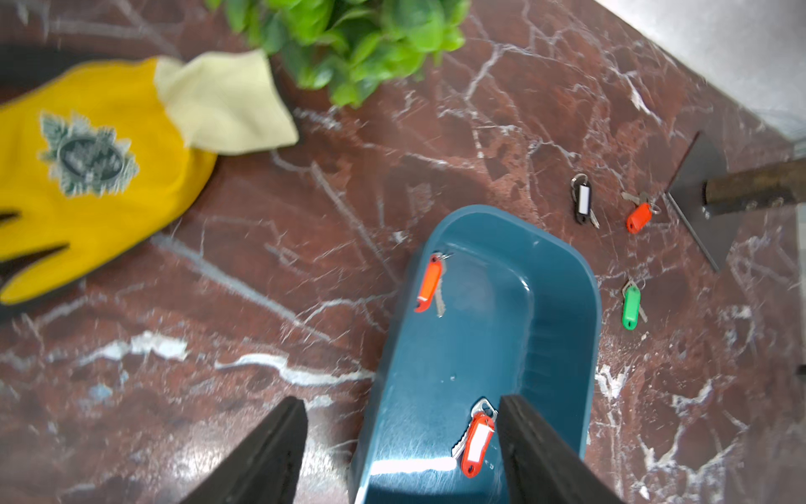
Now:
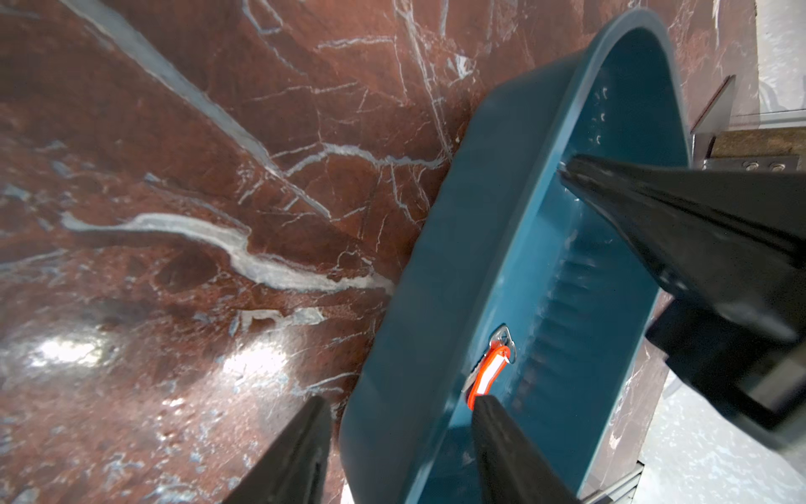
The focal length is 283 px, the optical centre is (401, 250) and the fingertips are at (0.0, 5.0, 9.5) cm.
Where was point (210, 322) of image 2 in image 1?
[270, 408]
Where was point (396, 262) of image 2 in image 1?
[376, 359]
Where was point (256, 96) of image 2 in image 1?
[288, 291]
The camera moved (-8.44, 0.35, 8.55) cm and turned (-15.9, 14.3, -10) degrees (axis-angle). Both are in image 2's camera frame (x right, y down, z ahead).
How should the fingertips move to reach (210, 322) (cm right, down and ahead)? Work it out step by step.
Same point in image 1: (270, 408)
Lens distortion: small
Corrected for the turn = (270, 408) rotated by (15.9, -14.3, 10) degrees = (170, 302)
Disparity in x = 170 - 210 = -40 px
Pixels from centre = 170 - 401 = -231 px
Depth = (focal length × move right - pixels from centre × move ahead) / disparity = (283 × (-8.44) - (-231) × 8.55) / (-40) = (-2388.52 - (-1975.05)) / (-40) = -413.47 / (-40) = 10.3 cm
Right of the camera ≈ -7.0 cm
Down from the camera ≈ 2.4 cm
From the fingertips = (right, down, depth) - fingertips = (-7.0, 2.4, 10.3) - (0.0, 5.0, 9.5) = (-7.0, -2.6, 0.8) cm
Is that point where the fingertips would close? no
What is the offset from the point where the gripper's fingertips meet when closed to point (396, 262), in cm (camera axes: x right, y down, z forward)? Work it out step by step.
Same point in image 1: (376, 359)
Lens distortion: small
Corrected for the turn = (376, 359) rotated by (15.9, -14.3, 10) degrees = (293, 267)
Disparity in x = 293 - 396 = -103 px
Pixels from centre = 293 - 401 = -108 px
Depth = (focal length × move right - pixels from centre × move ahead) / disparity = (283 × (-8.44) - (-108) × 8.55) / (-103) = (-2388.52 - (-923.4)) / (-103) = -1465.12 / (-103) = 14.2 cm
Right of the camera = (x - centre x) × depth / focal length = (396 - 401) × 14.2 / 283 = -0.3 cm
Down from the camera = (y - centre y) × depth / focal length = (262 - 250) × 14.2 / 283 = 0.6 cm
From the fingertips = (right, down, depth) - fingertips = (-0.3, 0.6, 14.2) - (0.0, 5.0, 9.5) = (-0.3, -4.4, 4.7) cm
Is that point where the fingertips would close? no
